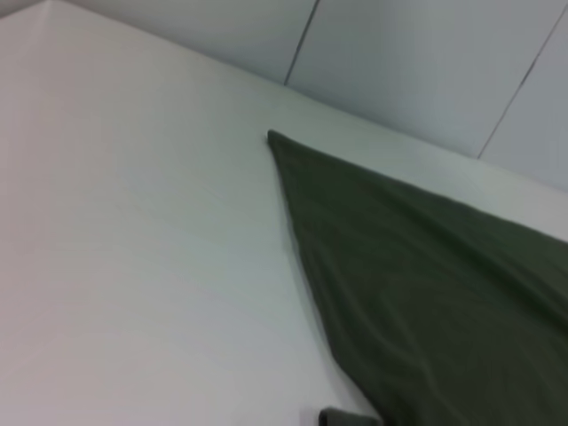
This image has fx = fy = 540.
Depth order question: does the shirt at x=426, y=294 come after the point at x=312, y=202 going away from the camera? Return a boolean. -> False
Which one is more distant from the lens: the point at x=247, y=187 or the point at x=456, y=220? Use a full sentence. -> Comparing the point at x=456, y=220 and the point at x=247, y=187, the more distant object is the point at x=456, y=220.
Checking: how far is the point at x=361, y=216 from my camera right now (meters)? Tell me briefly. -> The depth of the point at x=361, y=216 is 0.51 meters.
